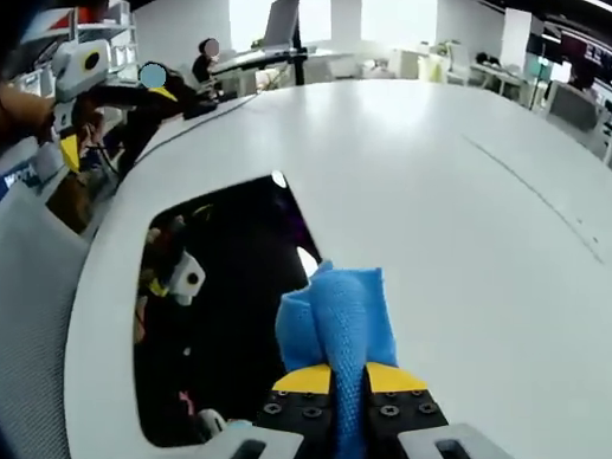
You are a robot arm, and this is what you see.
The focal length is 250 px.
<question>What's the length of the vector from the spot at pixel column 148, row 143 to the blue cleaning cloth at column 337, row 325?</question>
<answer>605 mm</answer>
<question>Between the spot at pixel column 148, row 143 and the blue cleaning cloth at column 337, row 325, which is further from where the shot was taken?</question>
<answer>the spot at pixel column 148, row 143</answer>
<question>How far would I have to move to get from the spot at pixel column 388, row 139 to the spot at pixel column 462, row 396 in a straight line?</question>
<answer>316 mm</answer>
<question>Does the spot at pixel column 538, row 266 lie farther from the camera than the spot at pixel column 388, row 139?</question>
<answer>no</answer>
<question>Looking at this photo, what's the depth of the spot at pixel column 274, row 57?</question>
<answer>653 mm</answer>
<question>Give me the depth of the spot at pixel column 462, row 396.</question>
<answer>96 mm</answer>
